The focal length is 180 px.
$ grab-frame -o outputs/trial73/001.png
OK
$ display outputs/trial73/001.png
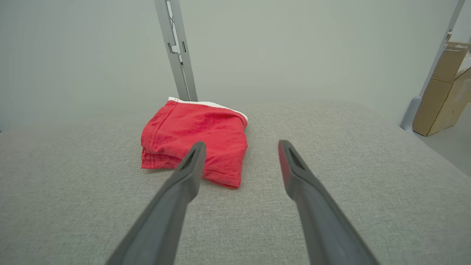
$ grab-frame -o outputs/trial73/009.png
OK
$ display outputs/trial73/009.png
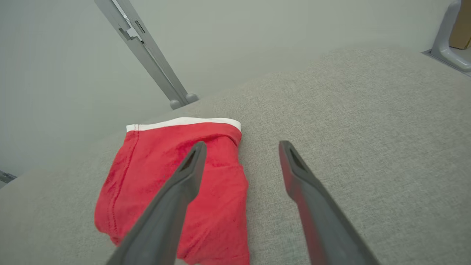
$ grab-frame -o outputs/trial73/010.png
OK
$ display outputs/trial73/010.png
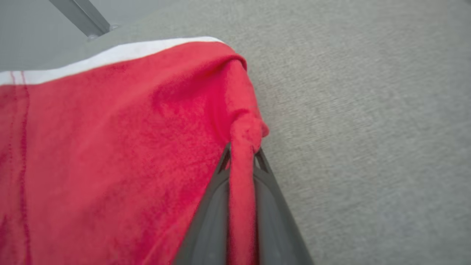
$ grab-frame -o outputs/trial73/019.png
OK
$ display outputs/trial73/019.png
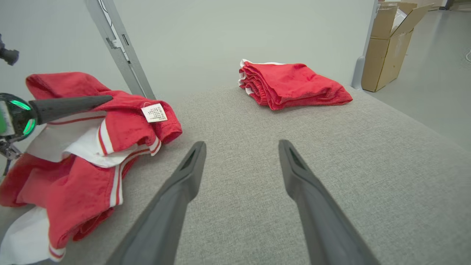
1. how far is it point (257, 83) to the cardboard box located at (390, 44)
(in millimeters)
979 mm
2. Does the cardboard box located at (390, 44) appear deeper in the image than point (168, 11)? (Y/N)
Y
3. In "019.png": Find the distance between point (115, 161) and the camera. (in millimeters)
205 mm
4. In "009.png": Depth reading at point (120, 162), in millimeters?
218 mm
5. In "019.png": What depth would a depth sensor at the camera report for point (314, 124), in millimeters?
280 mm
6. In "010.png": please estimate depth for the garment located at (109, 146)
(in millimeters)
125 mm
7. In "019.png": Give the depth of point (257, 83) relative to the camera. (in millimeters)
332 mm
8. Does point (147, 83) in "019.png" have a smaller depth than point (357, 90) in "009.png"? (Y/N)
N
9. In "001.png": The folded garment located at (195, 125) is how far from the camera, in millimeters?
298 mm
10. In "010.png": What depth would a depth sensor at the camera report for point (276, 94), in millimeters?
134 mm
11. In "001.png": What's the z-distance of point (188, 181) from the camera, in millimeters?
80 mm
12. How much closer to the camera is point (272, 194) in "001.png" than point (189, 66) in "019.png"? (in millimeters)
472 mm
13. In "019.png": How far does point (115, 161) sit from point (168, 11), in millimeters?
582 mm
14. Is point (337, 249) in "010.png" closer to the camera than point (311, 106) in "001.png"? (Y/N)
Y
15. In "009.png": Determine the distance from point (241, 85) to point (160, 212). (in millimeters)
322 mm
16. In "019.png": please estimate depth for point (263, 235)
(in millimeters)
168 mm
